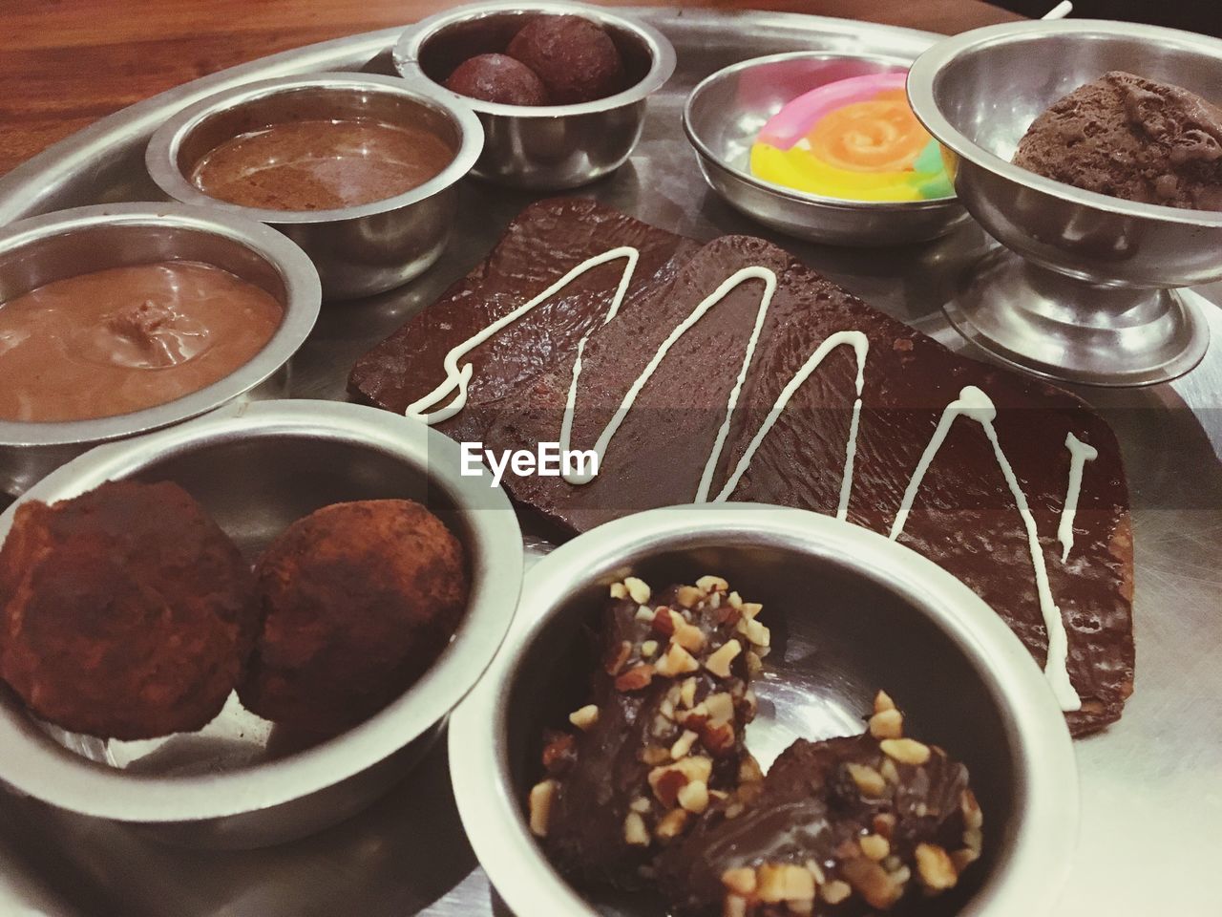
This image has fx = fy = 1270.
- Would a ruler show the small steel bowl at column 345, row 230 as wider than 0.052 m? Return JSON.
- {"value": true}
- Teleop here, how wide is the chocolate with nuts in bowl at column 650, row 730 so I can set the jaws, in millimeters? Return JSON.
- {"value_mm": 30}
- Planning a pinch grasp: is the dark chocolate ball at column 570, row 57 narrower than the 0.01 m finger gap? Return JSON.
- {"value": false}
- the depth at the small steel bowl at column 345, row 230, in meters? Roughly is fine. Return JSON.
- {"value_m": 0.30}
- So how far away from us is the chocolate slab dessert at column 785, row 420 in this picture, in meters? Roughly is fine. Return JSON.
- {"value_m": 0.28}
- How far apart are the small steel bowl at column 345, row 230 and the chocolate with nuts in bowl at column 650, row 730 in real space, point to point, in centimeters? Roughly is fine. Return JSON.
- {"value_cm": 15}
